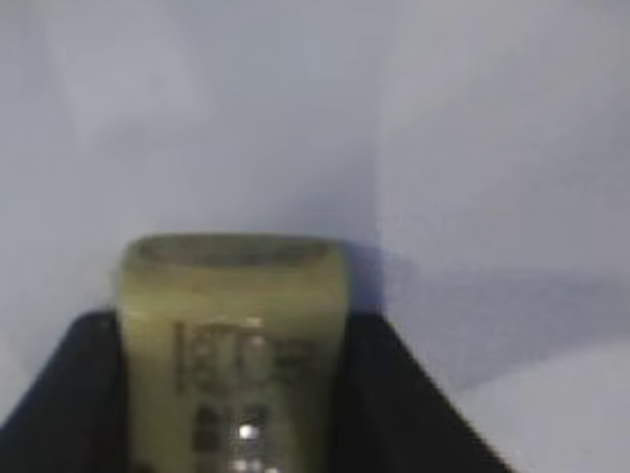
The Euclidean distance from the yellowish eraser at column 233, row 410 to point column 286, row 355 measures 0.007 meters.
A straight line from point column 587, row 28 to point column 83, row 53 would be 0.047 meters long.
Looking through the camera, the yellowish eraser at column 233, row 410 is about 0.109 meters away.
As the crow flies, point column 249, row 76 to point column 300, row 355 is 0.027 meters.
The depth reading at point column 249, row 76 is 0.105 meters.
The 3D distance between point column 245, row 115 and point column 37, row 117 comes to 0.020 meters.
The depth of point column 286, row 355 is 0.108 meters.
